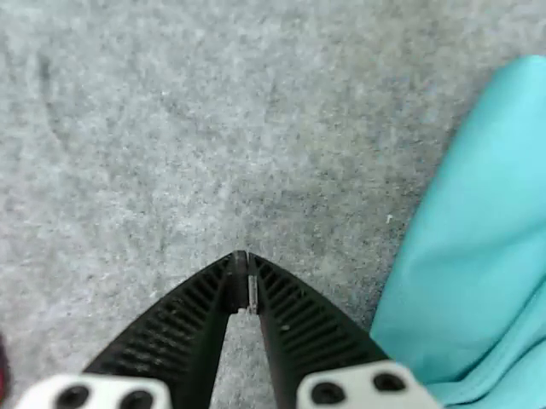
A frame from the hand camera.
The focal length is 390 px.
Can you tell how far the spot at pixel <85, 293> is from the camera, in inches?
5.5 in
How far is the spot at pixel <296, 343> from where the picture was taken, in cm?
8.9 cm
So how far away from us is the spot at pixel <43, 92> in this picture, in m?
0.132 m
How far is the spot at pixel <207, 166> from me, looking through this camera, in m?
0.142 m
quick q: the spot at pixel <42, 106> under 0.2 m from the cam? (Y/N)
Y
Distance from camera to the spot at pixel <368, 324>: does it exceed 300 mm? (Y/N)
N
